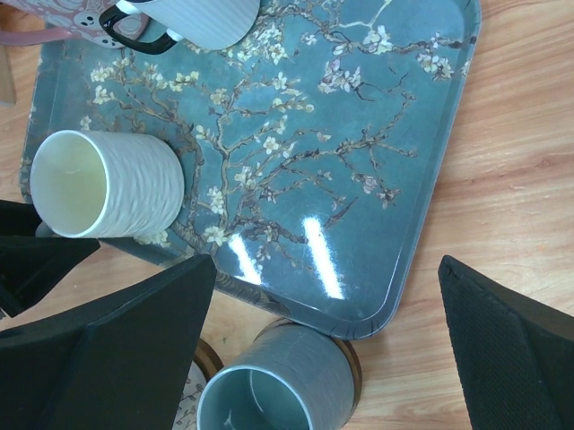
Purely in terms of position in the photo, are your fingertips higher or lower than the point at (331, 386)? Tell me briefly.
The fingertips are higher in the photo.

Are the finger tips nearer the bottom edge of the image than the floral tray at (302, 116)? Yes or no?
Yes.

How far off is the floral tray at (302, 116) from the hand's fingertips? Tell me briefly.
It measures 220 millimetres.

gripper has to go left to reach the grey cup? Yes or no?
Yes.

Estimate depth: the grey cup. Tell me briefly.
257 millimetres, roughly.

